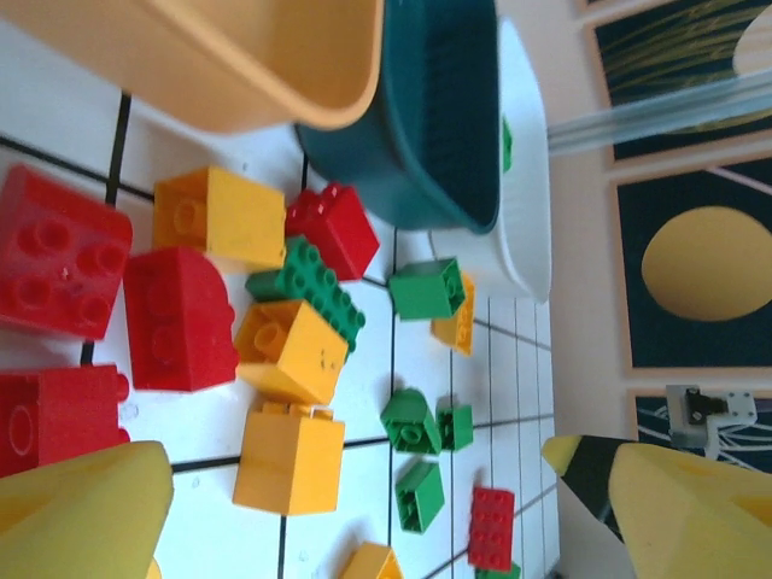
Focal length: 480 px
(1) Hey, can you tell whether the gripper is left or right of the red lego @ (65, 244) in this picture?
Solution: right
(2) From the camera's view, to reach the yellow lego @ (215, 211), which way must the red lego @ (65, 244) travel horizontally?
Solution: right
(3) Would the fingertips overshoot the level of the green lego @ (408, 422) were the gripper moved 300 mm forward along its axis?
Solution: yep
